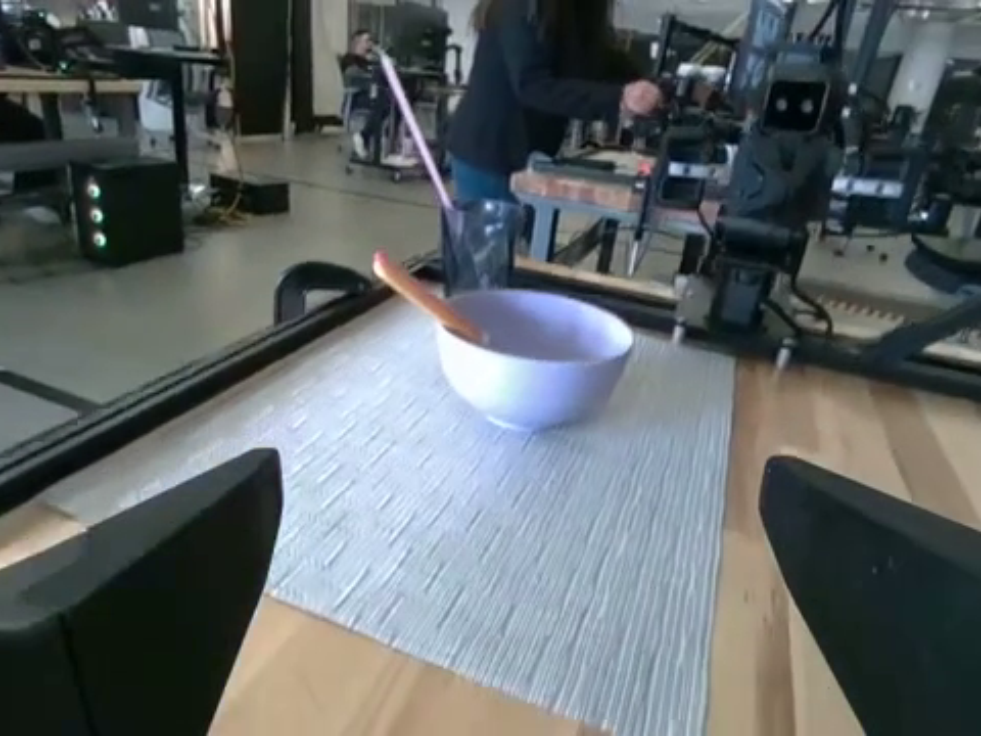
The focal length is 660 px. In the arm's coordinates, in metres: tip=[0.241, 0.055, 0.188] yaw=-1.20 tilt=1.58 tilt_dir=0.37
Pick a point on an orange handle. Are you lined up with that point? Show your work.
Orange handle: pixel (426, 297)
Where the gripper would land if lowered vertically: below the picture
Gap right in the picture ≈ -0.043 m
Gap up in the picture ≈ 0.404 m
Picture right, in the arm's axes = (cos(yaw), sin(yaw)) = (cos(-1.20), sin(-1.20)) = (0.362, -0.932)
Picture up, in the arm's axes = (-sin(yaw), cos(yaw)) = (0.932, 0.362)
Move = gap right × picture right + gap up × picture up = -0.043 × (0.362, -0.932) + 0.404 × (0.932, 0.362) = (0.361, 0.186) m
Target = tip + move = (0.241, 0.055) + (0.361, 0.186) = (0.602, 0.241) m
Distance to move = √(0.361² + 0.186²) = 0.406 m
Lined up (within 0.02 m)? 0.406 ≥ 0.02, so no
